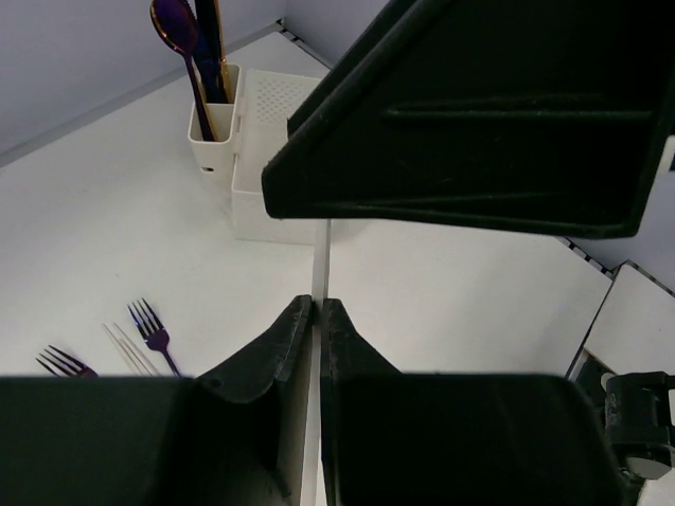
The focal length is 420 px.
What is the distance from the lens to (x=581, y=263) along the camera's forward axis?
62.0 cm

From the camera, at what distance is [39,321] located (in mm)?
430

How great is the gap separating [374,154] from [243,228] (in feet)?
1.403

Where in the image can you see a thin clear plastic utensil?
(321, 253)

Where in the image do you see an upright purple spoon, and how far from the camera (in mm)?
(172, 25), 407 mm

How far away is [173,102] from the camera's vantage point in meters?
0.613

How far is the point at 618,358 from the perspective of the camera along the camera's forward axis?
546 mm

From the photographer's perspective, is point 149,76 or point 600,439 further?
point 149,76

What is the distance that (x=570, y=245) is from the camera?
2.132 feet

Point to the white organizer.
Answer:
(259,206)

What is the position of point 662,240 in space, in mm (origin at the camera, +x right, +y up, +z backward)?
(465, 17, -589)

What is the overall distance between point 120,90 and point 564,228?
683 millimetres

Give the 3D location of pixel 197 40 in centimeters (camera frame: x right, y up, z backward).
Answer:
(-14.3, 21.7, -42.2)

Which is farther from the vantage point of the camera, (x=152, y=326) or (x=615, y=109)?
(x=152, y=326)

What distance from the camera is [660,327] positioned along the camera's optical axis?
585 millimetres

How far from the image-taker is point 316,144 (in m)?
0.092

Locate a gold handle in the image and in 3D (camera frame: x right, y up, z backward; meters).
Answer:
[217, 51], at (-0.133, 0.224, -0.459)

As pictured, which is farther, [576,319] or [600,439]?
[576,319]

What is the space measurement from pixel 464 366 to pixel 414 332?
7.2cm

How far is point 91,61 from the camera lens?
1.800 feet
